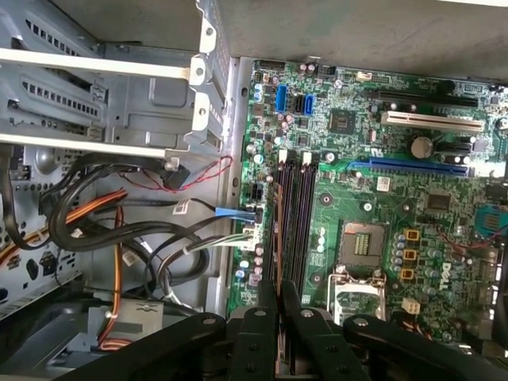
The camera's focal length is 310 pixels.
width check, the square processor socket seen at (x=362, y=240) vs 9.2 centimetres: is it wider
no
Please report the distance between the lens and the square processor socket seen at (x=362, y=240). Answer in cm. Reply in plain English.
Along the camera's viewing axis, the square processor socket seen at (x=362, y=240) is 29.1 centimetres out.
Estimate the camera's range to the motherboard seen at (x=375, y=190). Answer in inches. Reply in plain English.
From the lens, the motherboard seen at (x=375, y=190) is about 11.4 inches away.
